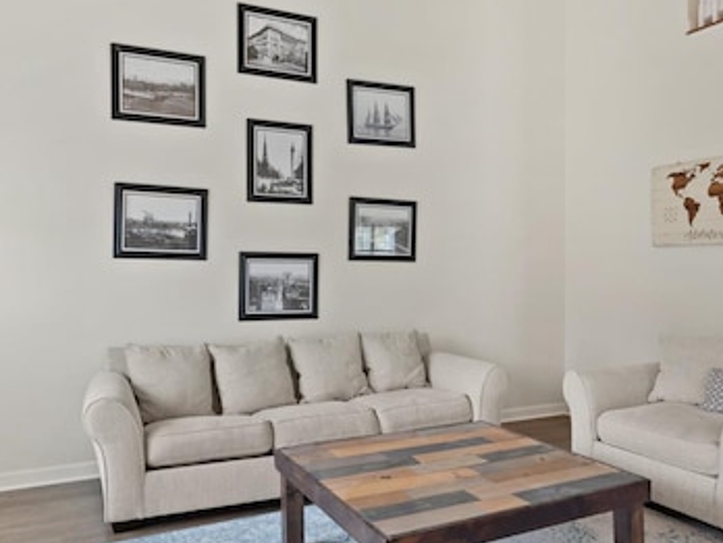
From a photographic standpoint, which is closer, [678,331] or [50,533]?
[50,533]

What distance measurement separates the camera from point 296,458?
2869 millimetres

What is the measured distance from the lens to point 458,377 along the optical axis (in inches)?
167

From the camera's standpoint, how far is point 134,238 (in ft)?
13.7

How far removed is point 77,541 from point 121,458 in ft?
1.34

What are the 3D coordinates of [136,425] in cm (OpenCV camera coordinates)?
(-107, 73, 330)

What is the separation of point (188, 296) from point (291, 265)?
706mm

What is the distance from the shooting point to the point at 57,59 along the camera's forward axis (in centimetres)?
399

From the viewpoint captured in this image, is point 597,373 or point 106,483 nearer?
point 106,483

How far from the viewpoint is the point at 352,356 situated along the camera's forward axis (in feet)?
14.3

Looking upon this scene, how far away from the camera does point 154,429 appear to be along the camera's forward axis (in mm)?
3483

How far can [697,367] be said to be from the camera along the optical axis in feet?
12.5

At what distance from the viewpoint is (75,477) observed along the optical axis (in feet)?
13.4

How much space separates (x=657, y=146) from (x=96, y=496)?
4261 mm

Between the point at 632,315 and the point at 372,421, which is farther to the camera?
the point at 632,315

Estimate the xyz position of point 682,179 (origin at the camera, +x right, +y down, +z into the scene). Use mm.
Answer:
(2204, -628, 4485)

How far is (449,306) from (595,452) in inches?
67.7

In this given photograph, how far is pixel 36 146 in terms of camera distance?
13.0 feet

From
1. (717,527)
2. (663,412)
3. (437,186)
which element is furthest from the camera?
(437,186)

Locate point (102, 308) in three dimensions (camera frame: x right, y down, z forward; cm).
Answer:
(-154, 22, 413)

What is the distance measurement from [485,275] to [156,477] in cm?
291

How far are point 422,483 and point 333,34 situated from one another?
330 centimetres

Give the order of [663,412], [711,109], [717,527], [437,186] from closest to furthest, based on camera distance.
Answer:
[717,527] < [663,412] < [711,109] < [437,186]
